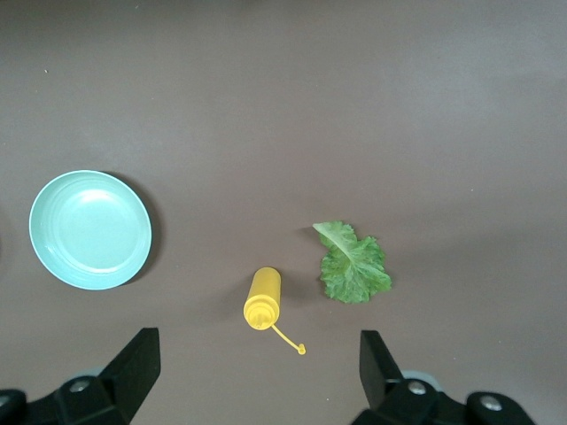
**Would pushing the green lettuce leaf at (353, 274) to the left, as seen from the camera, move it toward the yellow squeeze bottle at (262, 303)?**
Yes.

**If the two objects switched spots, which would shift left in the camera's view, the green lettuce leaf at (353, 274) or the yellow squeeze bottle at (262, 303)?**
The green lettuce leaf.

